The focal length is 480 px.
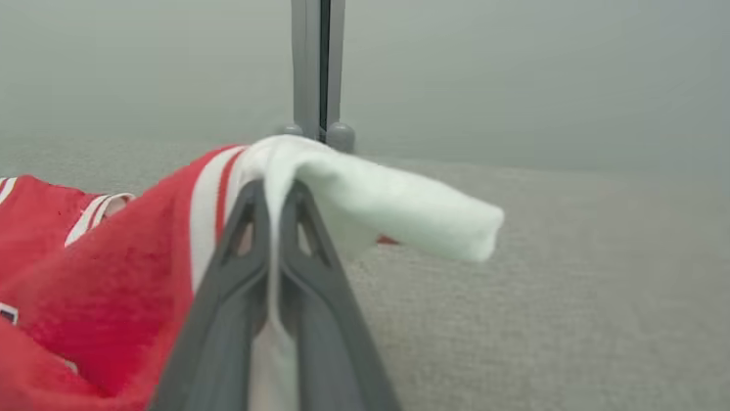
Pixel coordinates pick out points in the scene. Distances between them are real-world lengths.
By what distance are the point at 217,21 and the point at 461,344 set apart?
1.747 ft

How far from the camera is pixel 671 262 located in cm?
29.8

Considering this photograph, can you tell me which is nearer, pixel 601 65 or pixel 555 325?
pixel 555 325

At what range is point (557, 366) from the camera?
0.747 ft

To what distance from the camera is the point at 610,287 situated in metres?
0.276

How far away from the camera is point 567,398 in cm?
21.5

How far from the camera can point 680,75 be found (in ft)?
1.966

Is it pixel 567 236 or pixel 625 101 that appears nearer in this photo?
pixel 567 236

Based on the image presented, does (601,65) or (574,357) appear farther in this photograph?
(601,65)

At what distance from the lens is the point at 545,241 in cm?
30.5

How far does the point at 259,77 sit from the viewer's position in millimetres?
638

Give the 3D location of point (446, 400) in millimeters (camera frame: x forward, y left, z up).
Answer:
(207, -32, -78)

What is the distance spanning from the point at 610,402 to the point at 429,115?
49.2 centimetres

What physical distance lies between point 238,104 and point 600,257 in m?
0.511

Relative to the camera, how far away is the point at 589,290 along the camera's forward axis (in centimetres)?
27.1

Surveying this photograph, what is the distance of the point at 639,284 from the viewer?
0.280 metres

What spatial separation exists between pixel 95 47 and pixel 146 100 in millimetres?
104

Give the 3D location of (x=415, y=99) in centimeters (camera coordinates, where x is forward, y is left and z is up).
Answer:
(65.4, -6.6, 14.3)

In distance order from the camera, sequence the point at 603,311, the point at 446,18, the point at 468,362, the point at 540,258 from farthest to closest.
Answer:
1. the point at 446,18
2. the point at 540,258
3. the point at 603,311
4. the point at 468,362

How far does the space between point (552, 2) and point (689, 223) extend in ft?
1.105

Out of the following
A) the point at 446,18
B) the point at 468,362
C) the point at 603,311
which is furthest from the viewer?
the point at 446,18

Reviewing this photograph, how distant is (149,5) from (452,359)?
0.596 m

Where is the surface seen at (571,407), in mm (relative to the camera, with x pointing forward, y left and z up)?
(212, -81, -80)
